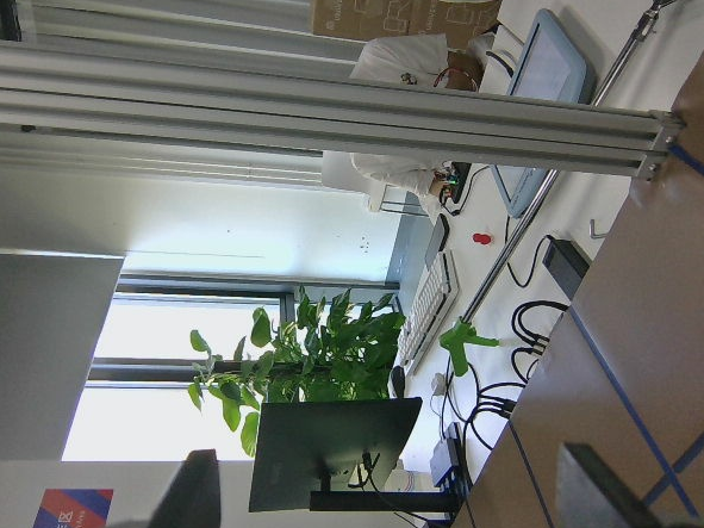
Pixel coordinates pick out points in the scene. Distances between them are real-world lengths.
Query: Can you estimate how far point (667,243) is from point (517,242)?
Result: 33.3 cm.
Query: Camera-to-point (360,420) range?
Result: 109.9 cm.
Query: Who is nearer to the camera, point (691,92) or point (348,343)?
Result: Point (691,92).
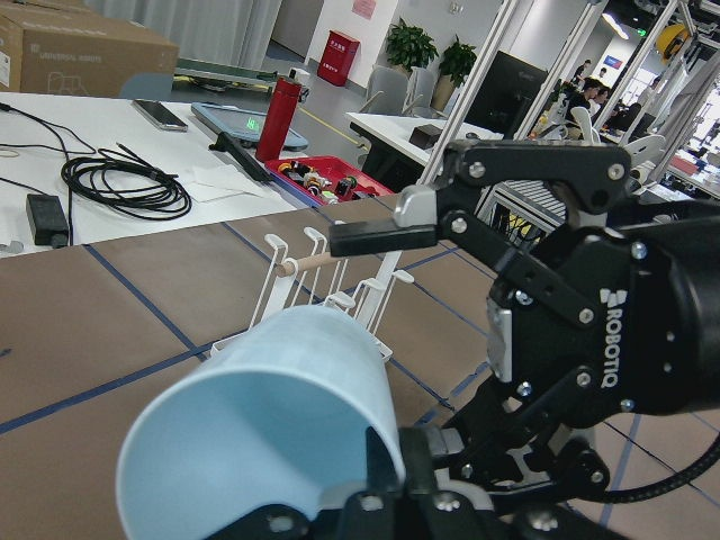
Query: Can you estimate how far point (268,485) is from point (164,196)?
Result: 93.4 cm.
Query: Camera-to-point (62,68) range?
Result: 251.9 cm.
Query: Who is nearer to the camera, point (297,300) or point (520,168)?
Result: Point (520,168).
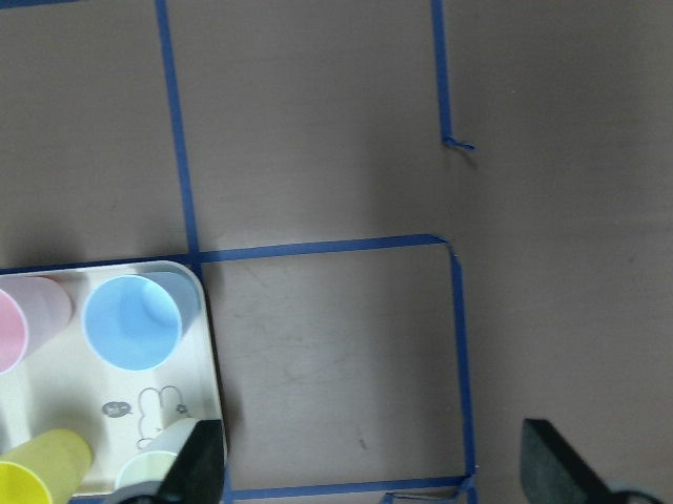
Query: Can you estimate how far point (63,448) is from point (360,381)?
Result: 27.6 cm.
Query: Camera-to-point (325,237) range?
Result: 44.7 cm.
